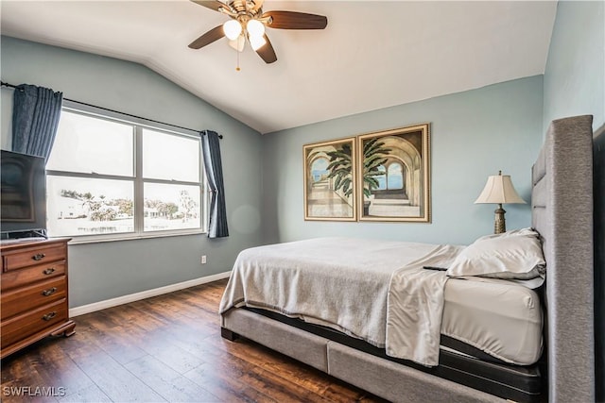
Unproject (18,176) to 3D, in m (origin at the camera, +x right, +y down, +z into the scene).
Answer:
(-2.32, -0.20, 2.29)

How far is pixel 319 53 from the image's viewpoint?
9.69ft

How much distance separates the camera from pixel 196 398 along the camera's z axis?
168 cm

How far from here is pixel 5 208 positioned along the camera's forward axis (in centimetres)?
219

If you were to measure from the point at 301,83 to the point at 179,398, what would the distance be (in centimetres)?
331

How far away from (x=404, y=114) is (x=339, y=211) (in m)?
1.60

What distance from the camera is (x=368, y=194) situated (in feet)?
12.9

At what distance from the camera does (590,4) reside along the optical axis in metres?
1.28

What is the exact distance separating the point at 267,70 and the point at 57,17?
1950 mm

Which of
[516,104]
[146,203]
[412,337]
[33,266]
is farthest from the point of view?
[146,203]

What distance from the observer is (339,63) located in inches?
121

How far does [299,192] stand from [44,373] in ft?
11.5

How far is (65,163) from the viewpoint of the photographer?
3.00 metres

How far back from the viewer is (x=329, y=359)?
5.81 ft

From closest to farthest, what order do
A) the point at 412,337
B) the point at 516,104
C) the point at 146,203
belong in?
1. the point at 412,337
2. the point at 516,104
3. the point at 146,203

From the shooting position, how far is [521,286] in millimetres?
1278

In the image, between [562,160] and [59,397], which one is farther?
[59,397]

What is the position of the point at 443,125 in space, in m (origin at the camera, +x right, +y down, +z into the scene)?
(1.69, -0.90, 3.35)

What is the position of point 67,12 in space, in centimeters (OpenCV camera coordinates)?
(-207, -167, 247)

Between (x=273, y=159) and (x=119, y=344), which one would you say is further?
(x=273, y=159)

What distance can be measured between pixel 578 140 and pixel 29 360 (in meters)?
3.50

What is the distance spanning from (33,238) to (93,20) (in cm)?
204

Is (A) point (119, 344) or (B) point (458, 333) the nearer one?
(B) point (458, 333)
